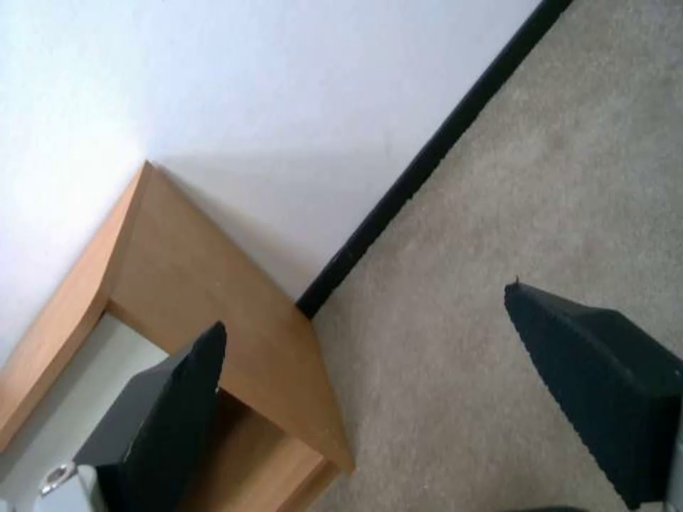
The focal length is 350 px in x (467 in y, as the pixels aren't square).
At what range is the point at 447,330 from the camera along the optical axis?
620 mm

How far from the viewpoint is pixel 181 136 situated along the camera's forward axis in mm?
615

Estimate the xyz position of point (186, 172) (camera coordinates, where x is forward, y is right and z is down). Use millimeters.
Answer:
(642, -291, -123)

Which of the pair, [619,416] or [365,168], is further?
[365,168]

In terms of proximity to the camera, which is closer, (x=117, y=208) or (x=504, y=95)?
(x=117, y=208)

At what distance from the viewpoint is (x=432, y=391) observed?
59.4 centimetres

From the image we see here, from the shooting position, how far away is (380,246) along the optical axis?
799 mm

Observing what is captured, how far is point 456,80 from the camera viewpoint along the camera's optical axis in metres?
0.712

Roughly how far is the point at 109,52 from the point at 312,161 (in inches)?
14.13

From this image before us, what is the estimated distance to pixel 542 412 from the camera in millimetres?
479

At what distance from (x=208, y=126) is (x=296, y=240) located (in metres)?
0.248

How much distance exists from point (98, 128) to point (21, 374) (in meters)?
0.309

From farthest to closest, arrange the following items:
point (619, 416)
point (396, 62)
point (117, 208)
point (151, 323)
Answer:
point (396, 62) > point (117, 208) > point (151, 323) > point (619, 416)

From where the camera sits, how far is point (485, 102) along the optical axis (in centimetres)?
73.8

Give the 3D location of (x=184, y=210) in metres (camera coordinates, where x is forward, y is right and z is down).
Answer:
(0.625, -0.286, -0.067)

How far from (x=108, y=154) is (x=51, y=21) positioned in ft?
0.515

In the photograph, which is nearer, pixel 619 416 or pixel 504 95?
pixel 619 416

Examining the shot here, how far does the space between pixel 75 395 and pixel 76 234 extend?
0.361 metres

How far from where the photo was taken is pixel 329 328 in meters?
0.805

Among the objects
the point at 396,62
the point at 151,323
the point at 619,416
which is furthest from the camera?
the point at 396,62

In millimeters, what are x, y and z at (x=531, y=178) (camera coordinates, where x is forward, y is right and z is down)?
(629, 344, -113)

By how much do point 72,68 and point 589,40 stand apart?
3.033ft

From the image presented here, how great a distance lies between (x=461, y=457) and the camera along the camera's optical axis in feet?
1.716
